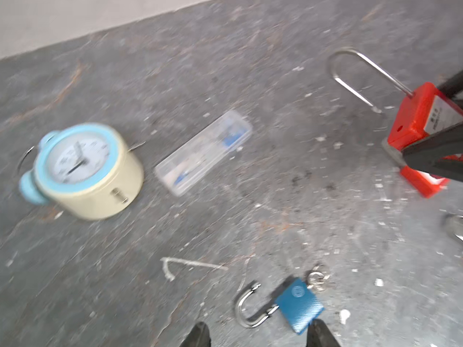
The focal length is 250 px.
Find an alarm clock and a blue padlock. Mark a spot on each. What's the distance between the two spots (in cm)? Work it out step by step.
Alarm clock: pixel (85, 174), depth: about 23.6 cm
Blue padlock: pixel (299, 305), depth: about 23.5 cm
Offset in the image plane: about 23.6 cm
Depth offset = 23.6 - 23.5 = 0.1 cm
Distance = sqrt(offset in the image plane^2 + depth offset^2) = sqrt(23.6^2 + 0.1^2) = 23.6 cm
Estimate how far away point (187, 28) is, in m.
0.41
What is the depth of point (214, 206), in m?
0.28
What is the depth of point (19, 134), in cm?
30.7
